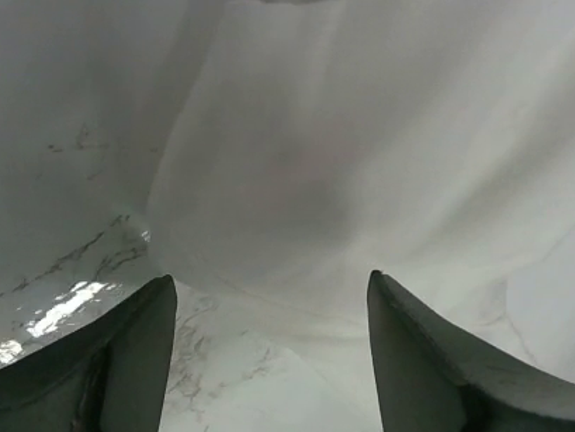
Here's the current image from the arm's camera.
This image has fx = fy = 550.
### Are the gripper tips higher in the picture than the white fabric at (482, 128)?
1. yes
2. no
2. no

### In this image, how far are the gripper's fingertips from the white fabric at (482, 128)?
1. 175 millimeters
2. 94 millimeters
2. 94 millimeters

